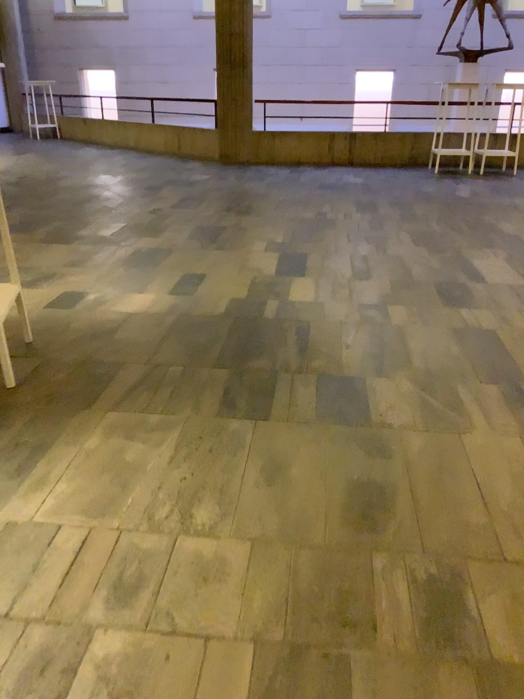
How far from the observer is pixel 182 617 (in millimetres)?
1313

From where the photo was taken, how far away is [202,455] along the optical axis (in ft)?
6.23

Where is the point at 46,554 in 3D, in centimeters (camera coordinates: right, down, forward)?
(-55, 55, 149)

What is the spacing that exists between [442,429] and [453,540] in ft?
1.88

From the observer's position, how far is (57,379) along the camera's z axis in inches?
93.3

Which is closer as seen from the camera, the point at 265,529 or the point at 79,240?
the point at 265,529

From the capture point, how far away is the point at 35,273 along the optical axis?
3.65 meters

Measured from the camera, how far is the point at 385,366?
8.27 ft

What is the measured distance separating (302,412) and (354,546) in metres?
0.70

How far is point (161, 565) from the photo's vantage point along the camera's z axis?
1459 mm

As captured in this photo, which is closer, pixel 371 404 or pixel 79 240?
pixel 371 404

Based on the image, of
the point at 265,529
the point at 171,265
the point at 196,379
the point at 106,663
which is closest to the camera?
the point at 106,663

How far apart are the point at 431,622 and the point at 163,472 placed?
89 cm

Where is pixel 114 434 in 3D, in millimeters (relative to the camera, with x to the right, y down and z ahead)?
(-509, 321, 2016)

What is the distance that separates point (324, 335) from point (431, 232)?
2.57 metres

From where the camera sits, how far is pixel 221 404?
2.21 meters

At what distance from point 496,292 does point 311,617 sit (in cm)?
268

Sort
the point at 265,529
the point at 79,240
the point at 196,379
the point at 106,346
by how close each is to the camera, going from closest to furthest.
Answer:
the point at 265,529
the point at 196,379
the point at 106,346
the point at 79,240

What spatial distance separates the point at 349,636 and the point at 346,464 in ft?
2.12

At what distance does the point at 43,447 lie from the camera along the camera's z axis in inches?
76.1

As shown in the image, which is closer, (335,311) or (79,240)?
(335,311)

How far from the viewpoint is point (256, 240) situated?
455 centimetres

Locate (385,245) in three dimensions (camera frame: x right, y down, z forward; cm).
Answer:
(96, -74, 448)
